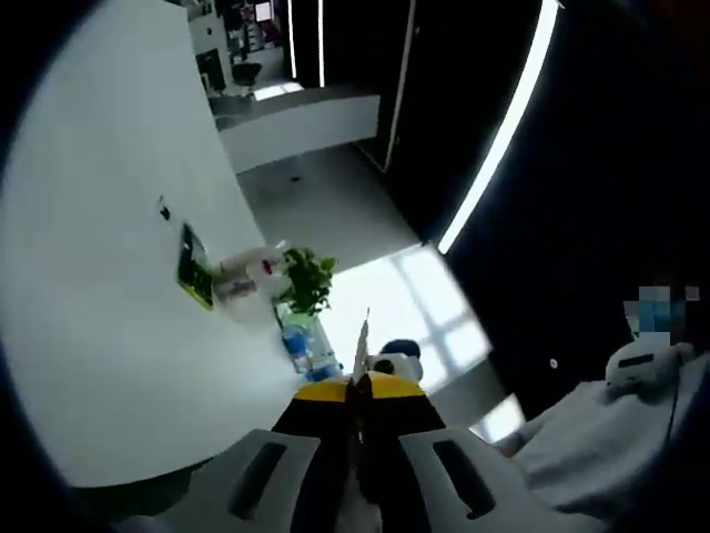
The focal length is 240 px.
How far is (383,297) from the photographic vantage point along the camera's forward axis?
106.50 inches

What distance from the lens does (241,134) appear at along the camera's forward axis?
2199 mm

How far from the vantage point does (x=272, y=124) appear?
7.485 ft

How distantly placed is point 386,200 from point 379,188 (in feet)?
0.875

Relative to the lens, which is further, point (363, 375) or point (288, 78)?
point (288, 78)

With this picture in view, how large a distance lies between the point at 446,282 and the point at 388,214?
1.229 m

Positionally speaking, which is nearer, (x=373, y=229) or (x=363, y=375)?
(x=363, y=375)

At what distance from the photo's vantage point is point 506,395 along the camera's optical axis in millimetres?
2240

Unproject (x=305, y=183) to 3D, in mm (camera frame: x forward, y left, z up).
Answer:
(3343, 808, 1248)

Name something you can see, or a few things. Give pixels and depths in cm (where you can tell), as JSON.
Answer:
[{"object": "white bottle", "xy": [246, 273], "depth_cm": 44.1}, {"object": "white table", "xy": [100, 289]}, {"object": "potted green plant", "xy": [305, 280], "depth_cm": 115.7}, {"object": "white sleeve", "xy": [621, 444]}, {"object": "thin pale sheet", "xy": [362, 342]}, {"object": "green-and-black pack", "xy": [194, 270], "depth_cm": 34.3}]

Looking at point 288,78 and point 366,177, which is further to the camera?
point 288,78

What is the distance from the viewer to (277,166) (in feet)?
11.412

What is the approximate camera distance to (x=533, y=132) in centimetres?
146.9

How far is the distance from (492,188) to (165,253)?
9.114ft

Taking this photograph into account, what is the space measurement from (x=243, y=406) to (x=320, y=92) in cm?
330.2

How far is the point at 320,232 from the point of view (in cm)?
299.0

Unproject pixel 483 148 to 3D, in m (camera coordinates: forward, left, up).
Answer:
(2.142, -1.397, 1.331)

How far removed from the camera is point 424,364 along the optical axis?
238.9 centimetres
